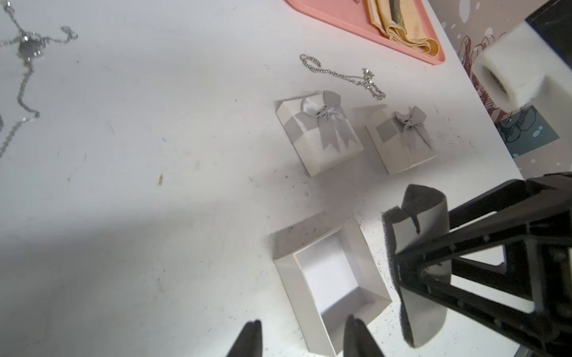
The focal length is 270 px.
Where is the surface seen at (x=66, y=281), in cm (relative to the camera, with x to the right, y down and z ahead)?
(-12.3, 5.5, 15.9)

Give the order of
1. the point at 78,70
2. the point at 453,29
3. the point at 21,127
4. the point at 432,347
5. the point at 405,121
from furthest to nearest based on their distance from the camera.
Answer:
the point at 453,29 → the point at 405,121 → the point at 432,347 → the point at 78,70 → the point at 21,127

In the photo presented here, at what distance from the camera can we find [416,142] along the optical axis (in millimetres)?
315

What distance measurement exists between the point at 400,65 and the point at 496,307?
1.388 feet

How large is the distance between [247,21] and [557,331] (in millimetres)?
344

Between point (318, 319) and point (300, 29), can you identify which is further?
point (300, 29)

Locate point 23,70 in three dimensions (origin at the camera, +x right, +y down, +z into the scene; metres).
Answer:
(-0.173, -0.067, 0.189)

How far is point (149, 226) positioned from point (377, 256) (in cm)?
21.1

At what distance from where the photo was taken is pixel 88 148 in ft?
0.621

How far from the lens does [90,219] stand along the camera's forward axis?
6.88 inches

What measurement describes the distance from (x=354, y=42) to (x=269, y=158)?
0.262 metres

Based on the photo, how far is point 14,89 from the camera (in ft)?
0.601

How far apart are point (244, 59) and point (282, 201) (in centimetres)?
14.9

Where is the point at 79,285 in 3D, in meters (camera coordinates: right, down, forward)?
(-0.118, 0.058, 0.161)

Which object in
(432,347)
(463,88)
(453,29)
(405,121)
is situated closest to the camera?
(432,347)

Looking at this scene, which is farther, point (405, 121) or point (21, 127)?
point (405, 121)

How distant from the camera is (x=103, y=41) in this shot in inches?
8.74

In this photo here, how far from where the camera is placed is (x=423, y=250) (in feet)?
0.429

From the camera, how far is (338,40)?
38.5 cm

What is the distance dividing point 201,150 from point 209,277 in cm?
9.4

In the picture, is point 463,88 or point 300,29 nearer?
point 300,29

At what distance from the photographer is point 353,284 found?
24.6 cm

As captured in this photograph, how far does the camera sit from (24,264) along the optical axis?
15.4 centimetres
